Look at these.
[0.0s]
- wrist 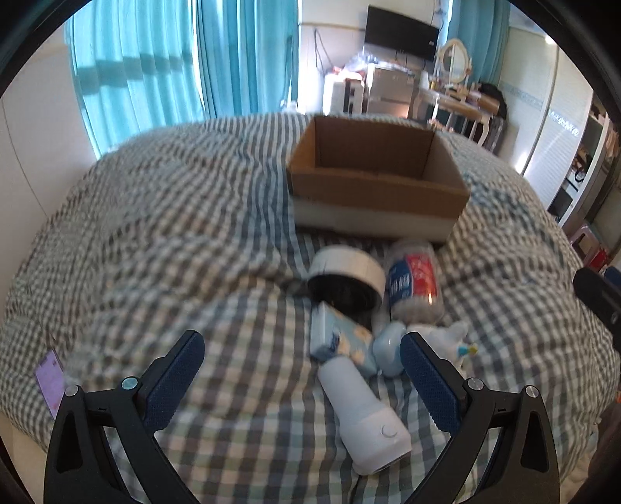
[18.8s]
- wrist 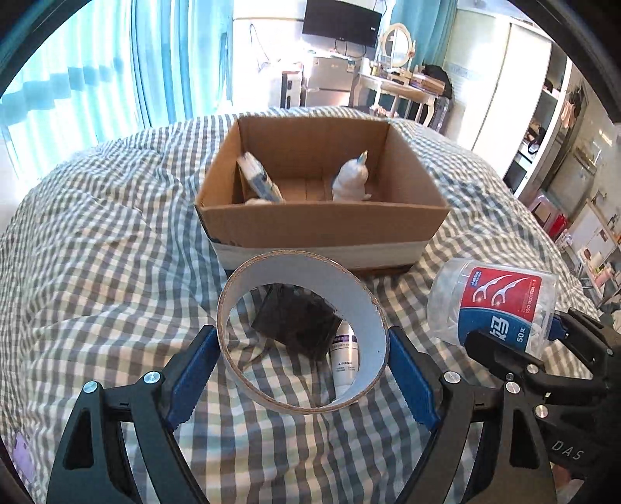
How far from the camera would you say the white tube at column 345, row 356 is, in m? 0.203
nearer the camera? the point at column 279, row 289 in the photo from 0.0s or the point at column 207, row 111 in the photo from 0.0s point at column 279, row 289 in the photo from 0.0s
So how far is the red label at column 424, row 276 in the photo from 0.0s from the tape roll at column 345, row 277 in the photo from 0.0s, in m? 0.087
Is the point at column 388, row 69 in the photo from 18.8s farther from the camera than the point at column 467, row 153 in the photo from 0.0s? Yep.
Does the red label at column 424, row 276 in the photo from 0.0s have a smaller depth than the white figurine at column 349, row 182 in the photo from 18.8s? Yep.
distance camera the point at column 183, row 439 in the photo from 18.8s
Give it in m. 0.108
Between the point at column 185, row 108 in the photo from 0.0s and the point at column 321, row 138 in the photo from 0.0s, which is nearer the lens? point at column 321, row 138 in the photo from 0.0s
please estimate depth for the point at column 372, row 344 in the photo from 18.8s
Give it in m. 0.117
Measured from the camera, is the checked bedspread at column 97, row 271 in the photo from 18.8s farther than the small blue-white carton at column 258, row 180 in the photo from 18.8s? Nope.
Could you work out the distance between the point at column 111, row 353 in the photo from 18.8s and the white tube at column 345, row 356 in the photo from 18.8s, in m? 0.200
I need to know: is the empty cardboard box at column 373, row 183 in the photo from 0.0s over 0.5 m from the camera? Nope.
